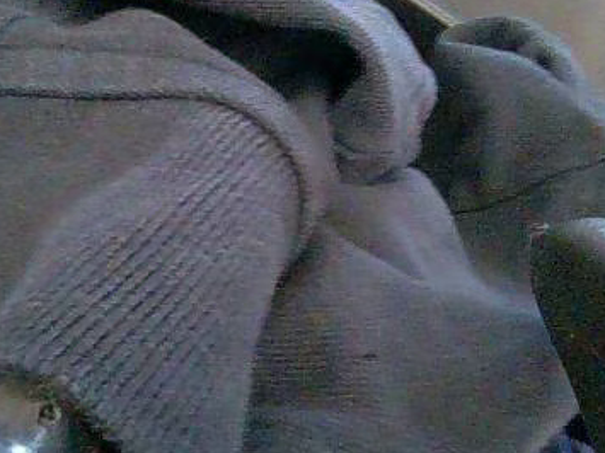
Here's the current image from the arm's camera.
Prompt: In this photo, does the spot at (12, 360) lie less than 7 centimetres from the point the shot was taken from? Reply YES or NO.
Response: YES

Prompt: Where along the depth axis is the spot at (229, 212), counting from the camera? A rough figure will do.
Response: 7 centimetres from the camera.

Prompt: How far away from the viewer does the spot at (121, 375) sit? A rough figure will do.
Response: About 6 centimetres.

Prompt: quick check: the spot at (171, 298) or the spot at (292, 418) closer to cam?
Response: the spot at (171, 298)

Prompt: how far away is the spot at (176, 242) from the camera in this shot
A rough figure will do.
Response: Around 7 centimetres.

Prompt: I want to know how far the spot at (242, 40) is from the camera. A rough figure will do.
Response: I'd say 10 centimetres.

